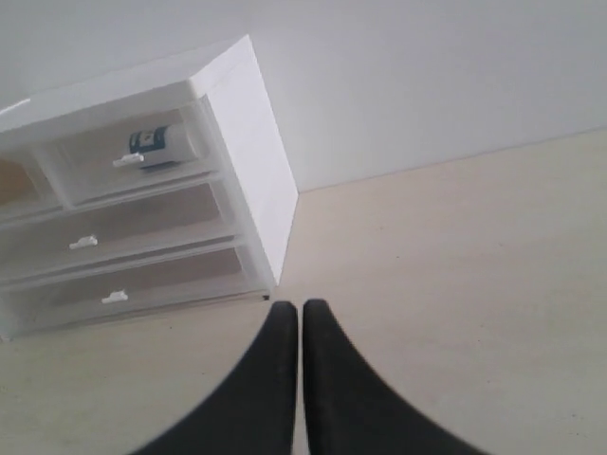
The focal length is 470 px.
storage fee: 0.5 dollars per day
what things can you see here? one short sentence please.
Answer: there's a white cabinet with drawers, a rounded item with a dark label inside it, a pale tabletop, a plain wall and dark gripper fingers.
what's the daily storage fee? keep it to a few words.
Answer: 0.5 dollars per day
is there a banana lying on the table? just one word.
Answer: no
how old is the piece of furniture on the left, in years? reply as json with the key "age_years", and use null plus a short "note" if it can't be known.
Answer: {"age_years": null, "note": "can't tell its age from the photo"}
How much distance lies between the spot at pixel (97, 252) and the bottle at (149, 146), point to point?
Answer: 14.7 cm
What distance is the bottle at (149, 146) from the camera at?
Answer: 44.3 cm
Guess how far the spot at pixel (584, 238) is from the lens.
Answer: 44.3 cm
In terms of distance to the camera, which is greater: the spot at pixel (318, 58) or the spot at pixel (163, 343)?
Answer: the spot at pixel (318, 58)
